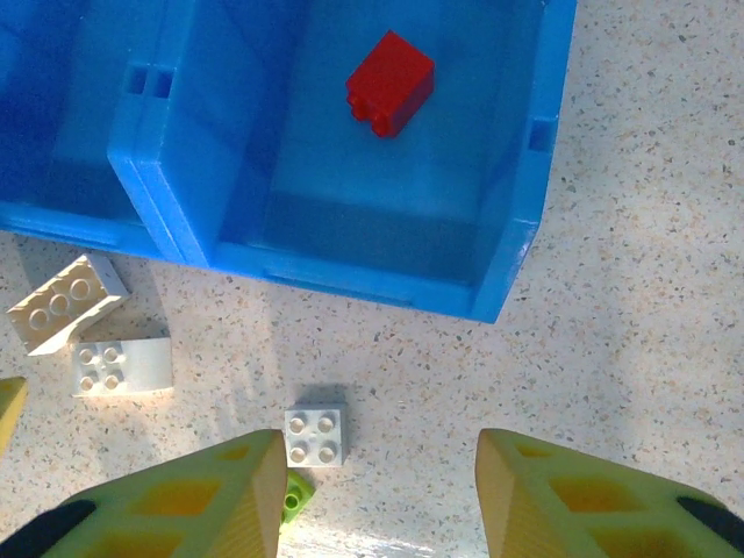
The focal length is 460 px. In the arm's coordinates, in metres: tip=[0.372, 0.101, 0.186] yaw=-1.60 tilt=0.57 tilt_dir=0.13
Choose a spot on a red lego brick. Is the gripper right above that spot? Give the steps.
Red lego brick: pixel (391, 84)
Spot straight below the gripper: (409, 372)
Offset right in the image ~ -0.007 m
Offset up in the image ~ 0.155 m
Image right, in the arm's axes = (cos(yaw), sin(yaw)) = (cos(-1.60), sin(-1.60)) = (-0.029, -1.000)
Image up, in the arm's axes = (-sin(yaw), cos(yaw)) = (1.000, -0.029)
Move = offset right * image right + offset up * image up = -0.007 * (-0.029, -1.000) + 0.155 * (1.000, -0.029) = (0.155, 0.003) m
Goal = tip + move = (0.372, 0.101) + (0.155, 0.003) = (0.527, 0.104) m
Length of the move = sqrt(0.155**2 + 0.003**2) = 0.155 m
Lined up (within 0.02 m)? 0.155 >= 0.02, so no
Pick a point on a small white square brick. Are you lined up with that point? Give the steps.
Small white square brick: pixel (316, 441)
Spot straight below the gripper: (409, 372)
Offset right in the image ~ -0.051 m
Offset up in the image ~ -0.037 m
Image right, in the arm's axes = (cos(yaw), sin(yaw)) = (cos(-1.60), sin(-1.60)) = (-0.029, -1.000)
Image up, in the arm's axes = (-sin(yaw), cos(yaw)) = (1.000, -0.029)
Move = offset right * image right + offset up * image up = -0.051 * (-0.029, -1.000) + (-0.037) * (1.000, -0.029) = (-0.036, 0.052) m
Goal = tip + move = (0.372, 0.101) + (-0.036, 0.052) = (0.336, 0.153) m
Length of the move = sqrt((-0.036)**2 + 0.052**2) = 0.063 m
Lined up (within 0.02 m)? 0.063 >= 0.02, so no
